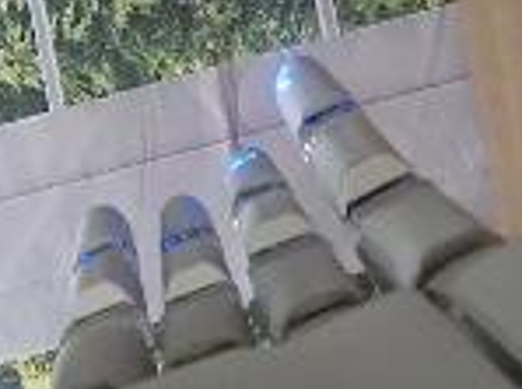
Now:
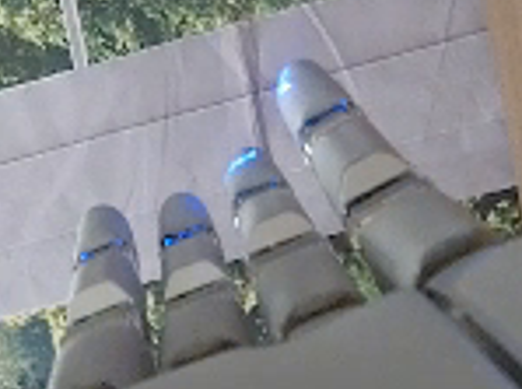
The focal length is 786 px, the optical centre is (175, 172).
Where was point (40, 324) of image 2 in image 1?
[11, 373]
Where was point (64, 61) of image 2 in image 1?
[40, 103]
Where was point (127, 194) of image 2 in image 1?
hidden
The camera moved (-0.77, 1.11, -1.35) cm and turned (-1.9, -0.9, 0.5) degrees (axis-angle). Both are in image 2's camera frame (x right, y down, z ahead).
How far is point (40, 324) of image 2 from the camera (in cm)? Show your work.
Match in image 1: (11, 373)
Lens distortion: small, but non-square pixels can throw off triangulation
Depth by eye ≈ 56.7 cm
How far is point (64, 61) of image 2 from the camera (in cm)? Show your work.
Match in image 1: (40, 103)
Lens distortion: small, but non-square pixels can throw off triangulation
Depth by eye ≈ 57.2 cm
